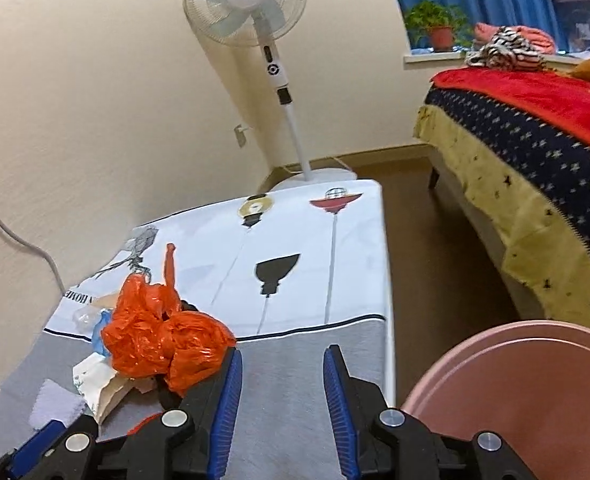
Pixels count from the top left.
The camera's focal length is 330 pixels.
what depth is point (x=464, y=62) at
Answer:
Roughly 122.4 cm.
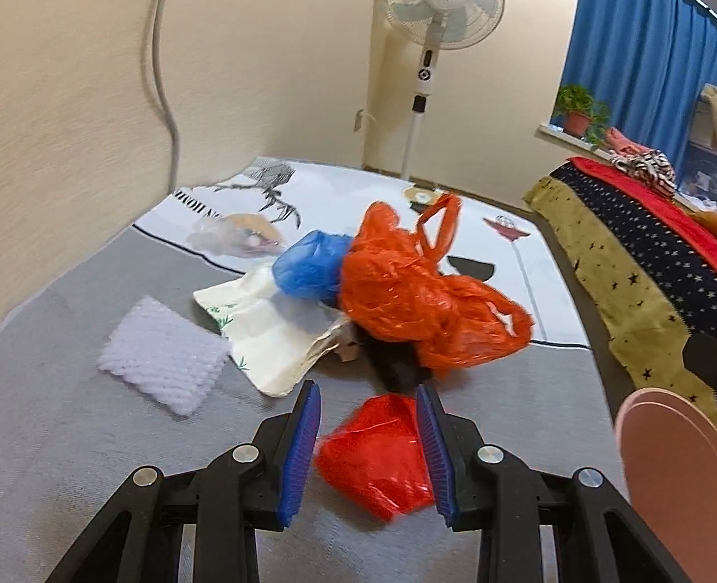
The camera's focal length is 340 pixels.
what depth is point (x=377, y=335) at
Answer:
Roughly 19.5 cm.
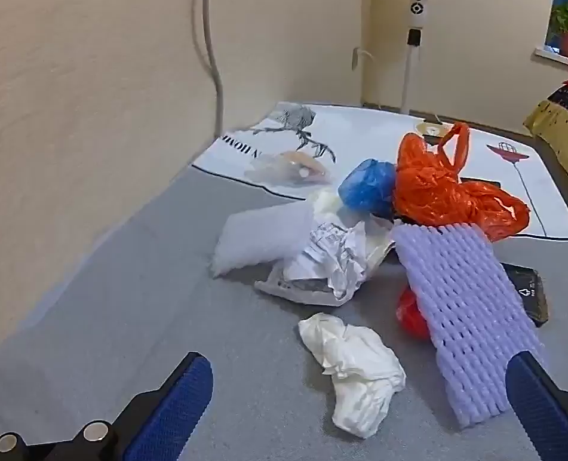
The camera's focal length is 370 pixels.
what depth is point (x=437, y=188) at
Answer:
Roughly 27.9 cm.
